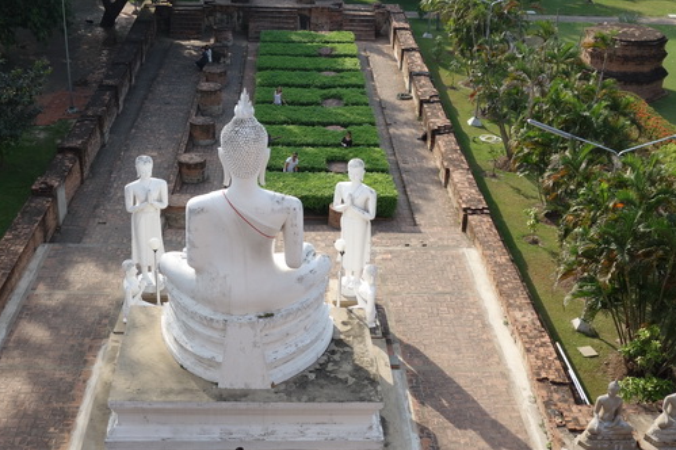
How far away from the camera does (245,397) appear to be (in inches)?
463

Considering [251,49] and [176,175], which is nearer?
[176,175]

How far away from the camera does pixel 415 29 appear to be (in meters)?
35.5

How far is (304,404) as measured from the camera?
11750 millimetres

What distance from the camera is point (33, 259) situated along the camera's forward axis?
56.0 feet

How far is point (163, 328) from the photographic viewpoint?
13.0 metres

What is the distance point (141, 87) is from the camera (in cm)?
2741

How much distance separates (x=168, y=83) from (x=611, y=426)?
19.5m

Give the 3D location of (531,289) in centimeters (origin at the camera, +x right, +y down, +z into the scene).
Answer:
(375, 125, 1738)

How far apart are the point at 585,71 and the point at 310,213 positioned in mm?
7682

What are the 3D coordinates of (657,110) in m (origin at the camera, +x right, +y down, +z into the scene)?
(9.85, -3.53, 28.13)

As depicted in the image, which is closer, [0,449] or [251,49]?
[0,449]

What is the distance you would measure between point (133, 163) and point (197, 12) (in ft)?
41.7

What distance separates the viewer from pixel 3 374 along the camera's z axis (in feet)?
44.9

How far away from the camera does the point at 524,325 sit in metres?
15.0

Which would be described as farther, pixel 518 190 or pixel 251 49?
pixel 251 49

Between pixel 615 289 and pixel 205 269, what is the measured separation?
6.51 meters

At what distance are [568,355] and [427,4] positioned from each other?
16758 millimetres

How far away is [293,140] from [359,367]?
37.4 feet

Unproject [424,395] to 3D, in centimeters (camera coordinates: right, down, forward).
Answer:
(135, 267, 1386)

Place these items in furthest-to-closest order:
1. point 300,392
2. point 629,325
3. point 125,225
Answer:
point 125,225 > point 629,325 > point 300,392

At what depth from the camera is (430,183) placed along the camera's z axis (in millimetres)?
21738

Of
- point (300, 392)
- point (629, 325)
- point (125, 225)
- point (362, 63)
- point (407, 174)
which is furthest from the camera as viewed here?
point (362, 63)
